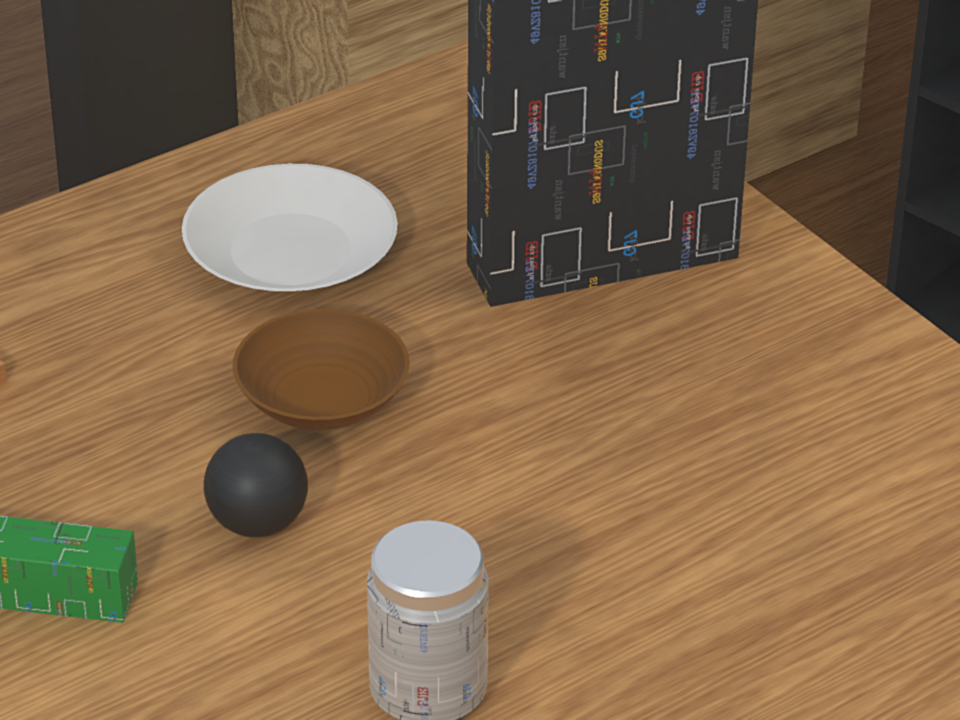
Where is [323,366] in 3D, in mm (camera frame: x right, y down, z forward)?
(-107, 4, 2055)

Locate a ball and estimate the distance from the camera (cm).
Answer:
(255,485), 188.1 cm

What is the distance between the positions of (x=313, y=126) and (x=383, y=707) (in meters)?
0.63

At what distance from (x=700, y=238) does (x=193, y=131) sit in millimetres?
1472

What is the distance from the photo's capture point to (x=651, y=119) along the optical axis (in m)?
2.06

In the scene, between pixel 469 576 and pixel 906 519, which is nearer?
pixel 469 576

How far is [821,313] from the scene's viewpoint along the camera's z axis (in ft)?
6.93

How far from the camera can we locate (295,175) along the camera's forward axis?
2.20 m

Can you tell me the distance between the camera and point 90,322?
2.10 meters

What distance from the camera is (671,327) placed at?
6.883ft

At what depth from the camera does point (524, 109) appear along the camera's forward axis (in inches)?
79.40

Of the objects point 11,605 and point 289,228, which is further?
point 289,228

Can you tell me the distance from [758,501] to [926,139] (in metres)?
1.54

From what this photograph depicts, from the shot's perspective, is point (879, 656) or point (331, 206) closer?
point (879, 656)

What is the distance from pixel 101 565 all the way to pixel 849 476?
49.7 centimetres

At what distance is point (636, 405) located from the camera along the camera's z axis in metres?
2.03

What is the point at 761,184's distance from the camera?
376.5 centimetres

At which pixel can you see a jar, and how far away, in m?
[427,622], 1.736 m

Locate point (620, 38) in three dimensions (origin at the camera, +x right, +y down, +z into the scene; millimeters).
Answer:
(94, -215, 2006)
